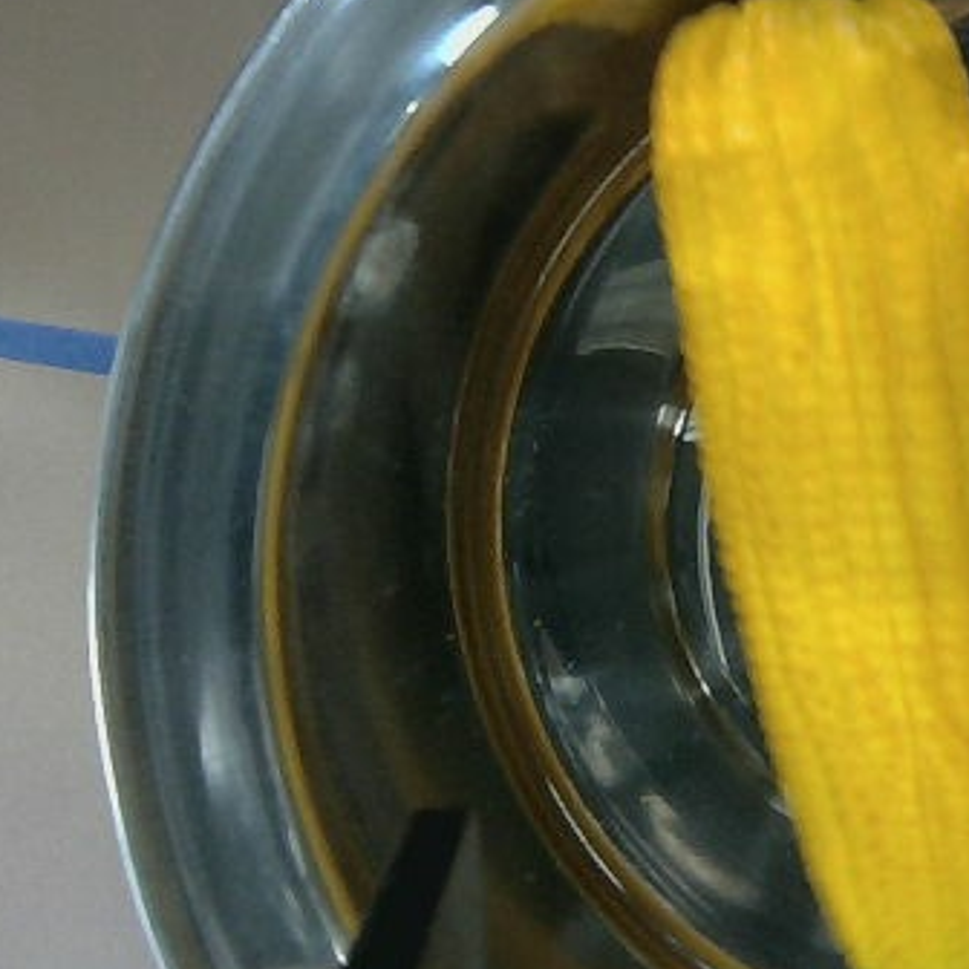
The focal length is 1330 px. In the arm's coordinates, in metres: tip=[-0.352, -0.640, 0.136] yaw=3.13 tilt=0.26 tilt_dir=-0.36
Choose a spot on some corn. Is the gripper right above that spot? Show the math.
Corn: at (817, 139)
Where the gripper would land: (837, 745)
Offset right in the picture ≈ 0.000 m
Offset up in the picture ≈ 0.092 m
Picture right, in the arm's axes = (cos(yaw), sin(yaw)) = (cos(3.13), sin(3.13)) = (-1.000, 0.012)
Picture up, in the arm's axes = (-sin(yaw), cos(yaw)) = (-0.012, -1.000)
Move = offset right × picture right + offset up × picture up = 0.000 × (-1.000, 0.012) + 0.092 × (-0.012, -1.000) = (-0.001, -0.092) m
New position = tip + move = (-0.352, -0.640) + (-0.001, -0.092) = (-0.353, -0.732) m
Length of the move = √((-0.001)² + (-0.092)²) = 0.092 m
Lined up (within 0.02 m)? 0.092 ≥ 0.02, so no
